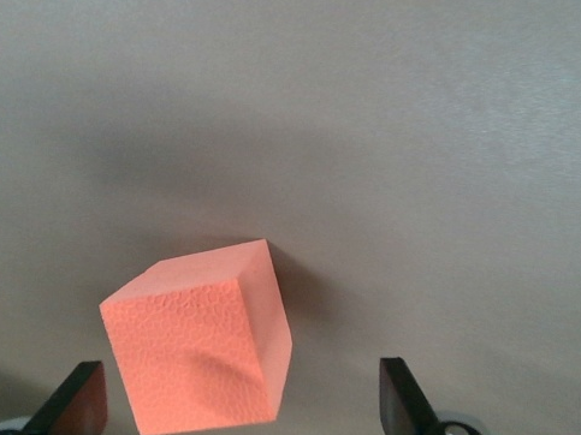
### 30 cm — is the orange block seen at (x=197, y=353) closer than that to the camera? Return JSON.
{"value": true}

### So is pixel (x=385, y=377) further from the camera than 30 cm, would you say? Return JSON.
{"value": false}

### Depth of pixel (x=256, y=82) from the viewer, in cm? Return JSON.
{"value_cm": 21.6}

